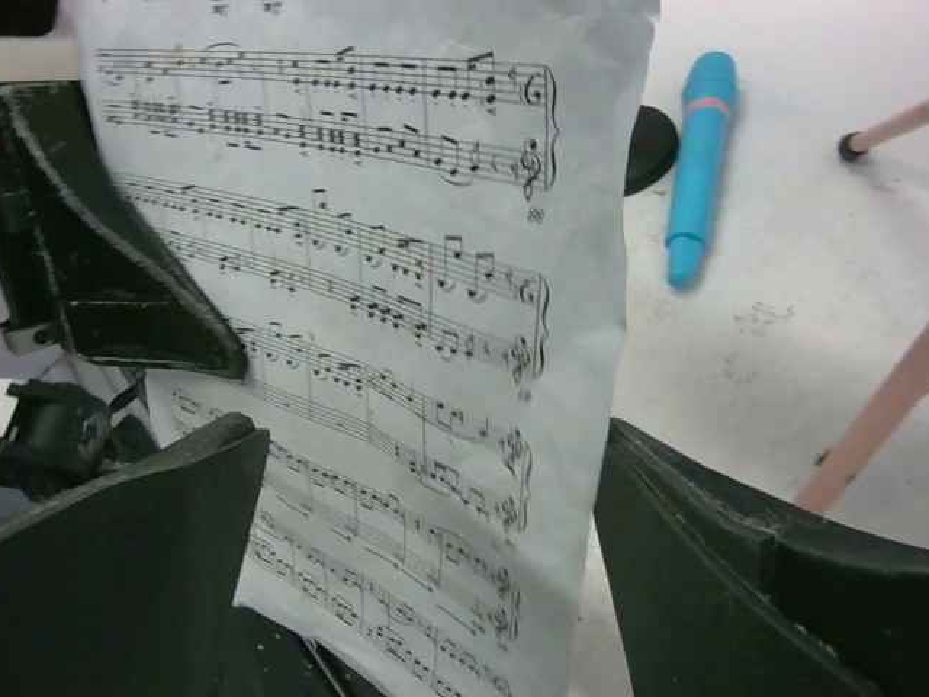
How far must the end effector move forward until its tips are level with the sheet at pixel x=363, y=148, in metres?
0.058 metres
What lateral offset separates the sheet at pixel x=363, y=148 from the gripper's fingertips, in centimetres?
1.5 centimetres to the left
